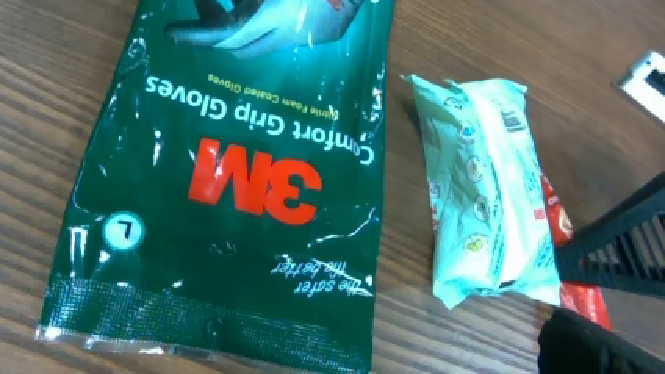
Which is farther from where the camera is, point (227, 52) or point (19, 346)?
point (227, 52)

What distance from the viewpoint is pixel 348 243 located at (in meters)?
0.236

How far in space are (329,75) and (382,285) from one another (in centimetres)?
10.8

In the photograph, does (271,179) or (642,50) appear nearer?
(271,179)

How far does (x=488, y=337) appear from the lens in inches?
11.28

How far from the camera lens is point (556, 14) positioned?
0.376 metres

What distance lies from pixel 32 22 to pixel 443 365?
0.255 meters

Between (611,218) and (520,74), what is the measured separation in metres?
0.110

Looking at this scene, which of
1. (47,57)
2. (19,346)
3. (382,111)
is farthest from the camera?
(382,111)

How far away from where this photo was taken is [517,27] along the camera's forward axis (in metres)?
0.352

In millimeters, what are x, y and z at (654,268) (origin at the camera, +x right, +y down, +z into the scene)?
(163, 41, 279)

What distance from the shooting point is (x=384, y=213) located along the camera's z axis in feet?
0.888

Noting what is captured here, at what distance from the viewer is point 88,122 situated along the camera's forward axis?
20.8cm

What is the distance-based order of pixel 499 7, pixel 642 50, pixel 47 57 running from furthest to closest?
pixel 642 50
pixel 499 7
pixel 47 57

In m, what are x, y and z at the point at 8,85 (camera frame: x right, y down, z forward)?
(-0.135, -0.042, 0.195)

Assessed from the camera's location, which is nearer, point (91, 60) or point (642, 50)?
point (91, 60)

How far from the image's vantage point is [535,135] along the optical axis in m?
0.338

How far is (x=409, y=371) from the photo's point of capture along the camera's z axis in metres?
0.259

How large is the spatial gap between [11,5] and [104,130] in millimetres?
70

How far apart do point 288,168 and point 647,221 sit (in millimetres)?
184

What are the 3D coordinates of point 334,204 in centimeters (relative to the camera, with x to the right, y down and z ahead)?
(0.0, 0.8, 23.7)

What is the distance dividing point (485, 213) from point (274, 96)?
116 millimetres

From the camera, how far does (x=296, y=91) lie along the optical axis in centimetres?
24.0
